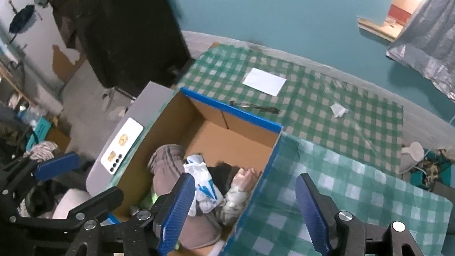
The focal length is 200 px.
Looking at this picture, how long is the paper scrap seen at (x=265, y=82)? No need to be exact. Reply in plain English.
Answer: Approximately 192 mm.
what depth is the blue-edged cardboard box seen at (x=210, y=128) at
No need to be exact. Reply in plain English.
Answer: That's 459 mm.
If I drew a straight line from the paper scrap seen at (x=265, y=82) to the blue-edged cardboard box seen at (x=210, y=128), how long would it be? No need to be exact. Reply in plain English.
Answer: They're about 560 mm apart.
